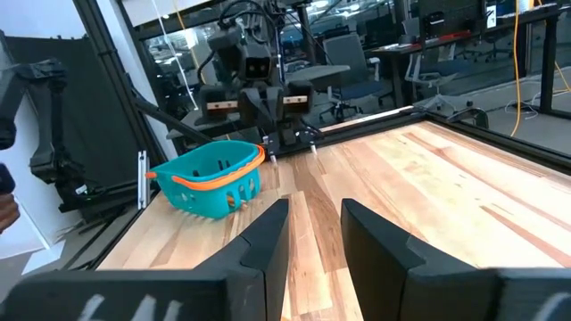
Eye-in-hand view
To be in line with the teal basket at column 210, row 182, the fingertips should slide 13.9 cm left.
The approach-axis offset between the TCP and the teal basket at column 210, row 182 is 32.3 cm.
